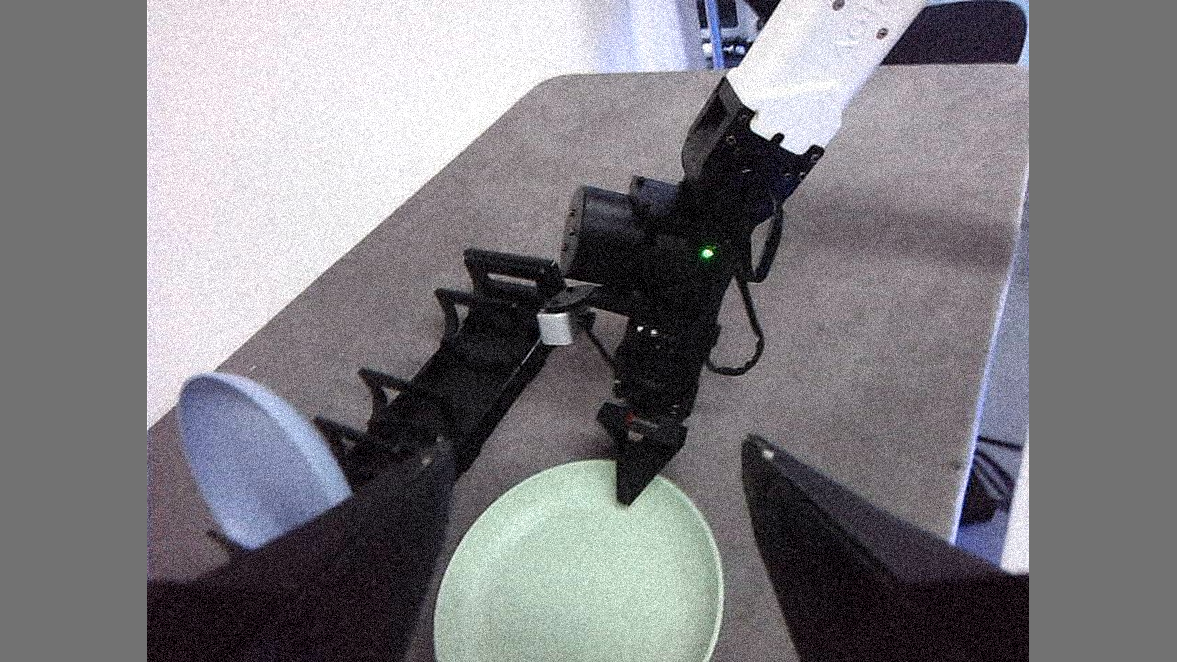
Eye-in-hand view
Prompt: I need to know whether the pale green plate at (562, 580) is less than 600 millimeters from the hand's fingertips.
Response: yes

